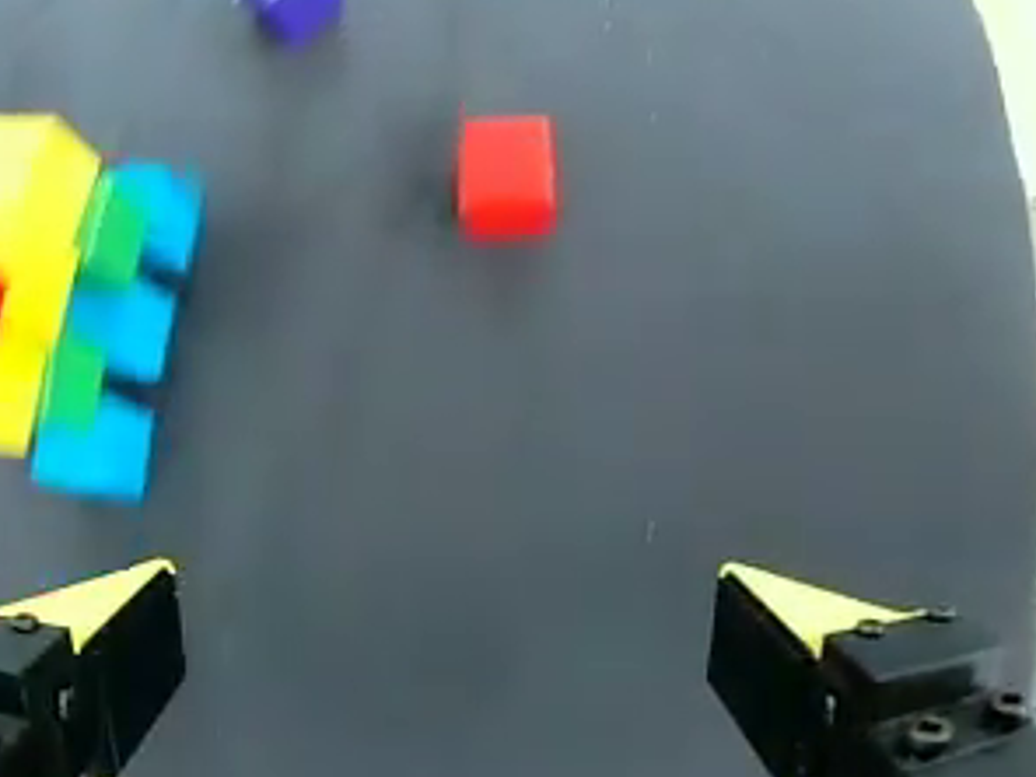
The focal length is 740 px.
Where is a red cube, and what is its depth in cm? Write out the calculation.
Position in the image: (505, 159)
Edges: (507, 117), (507, 239)
Span in pixels = 239 - 117 = 122 px
Actual span ≈ 4.1 cm
Depth = focal length · actual span / span in pixels = 740 · 4.1 / 122 = 24.9 cm
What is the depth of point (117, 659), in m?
0.080
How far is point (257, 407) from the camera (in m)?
0.247
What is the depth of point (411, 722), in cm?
21.0
